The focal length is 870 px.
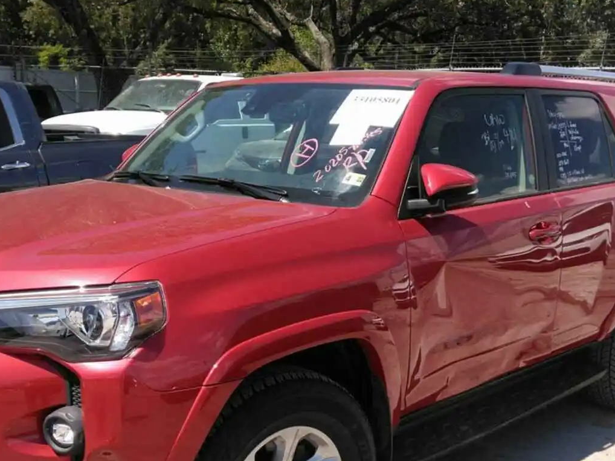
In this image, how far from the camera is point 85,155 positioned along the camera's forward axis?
23.9ft

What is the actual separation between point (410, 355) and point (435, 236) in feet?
1.61

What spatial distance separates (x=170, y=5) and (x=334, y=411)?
81.8 ft

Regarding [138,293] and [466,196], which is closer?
[138,293]

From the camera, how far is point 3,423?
250cm

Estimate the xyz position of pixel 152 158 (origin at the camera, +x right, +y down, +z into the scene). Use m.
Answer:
(-0.74, -0.34, 4.22)

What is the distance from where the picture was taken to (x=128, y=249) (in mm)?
2751

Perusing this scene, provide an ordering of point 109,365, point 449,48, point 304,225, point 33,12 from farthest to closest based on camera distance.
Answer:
1. point 33,12
2. point 449,48
3. point 304,225
4. point 109,365

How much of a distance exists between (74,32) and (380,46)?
11.7 metres

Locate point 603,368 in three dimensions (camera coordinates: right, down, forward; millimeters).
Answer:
(1674, 780, 4864)

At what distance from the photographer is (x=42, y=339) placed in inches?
100

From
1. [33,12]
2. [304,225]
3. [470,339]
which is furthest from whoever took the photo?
[33,12]

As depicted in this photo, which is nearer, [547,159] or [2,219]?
[2,219]

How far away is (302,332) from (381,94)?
4.31ft

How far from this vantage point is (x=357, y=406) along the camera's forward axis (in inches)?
123

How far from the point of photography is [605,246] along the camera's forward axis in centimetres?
456

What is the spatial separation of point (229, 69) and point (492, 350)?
92.7ft

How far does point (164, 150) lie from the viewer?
4.24 m

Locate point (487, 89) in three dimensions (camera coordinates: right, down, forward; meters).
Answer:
(0.84, -0.65, 4.09)

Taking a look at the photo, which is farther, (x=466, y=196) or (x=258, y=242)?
(x=466, y=196)

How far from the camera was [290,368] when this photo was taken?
9.69ft

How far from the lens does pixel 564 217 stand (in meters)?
4.26

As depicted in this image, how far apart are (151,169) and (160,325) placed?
65.5 inches
